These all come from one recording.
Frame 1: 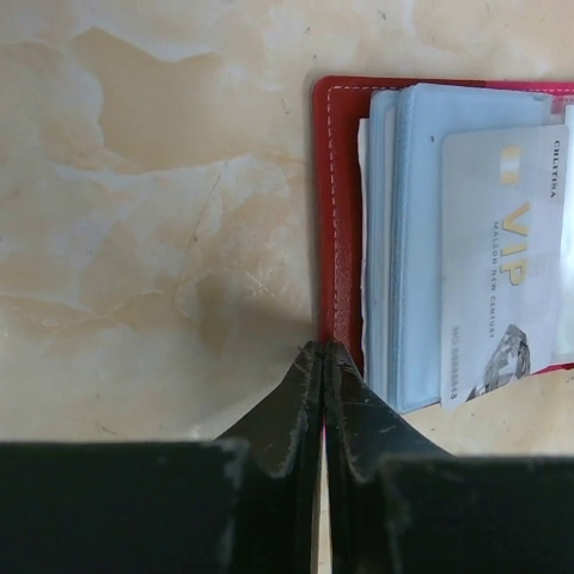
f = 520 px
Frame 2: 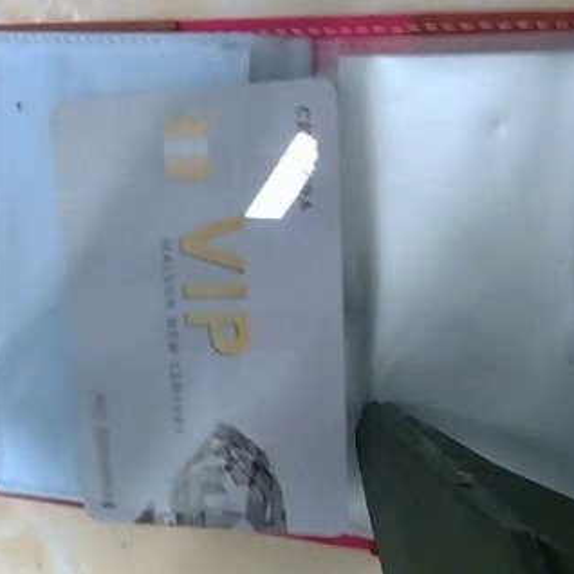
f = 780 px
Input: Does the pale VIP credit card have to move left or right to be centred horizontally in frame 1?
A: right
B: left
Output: B
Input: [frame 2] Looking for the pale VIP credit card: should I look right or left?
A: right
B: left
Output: B
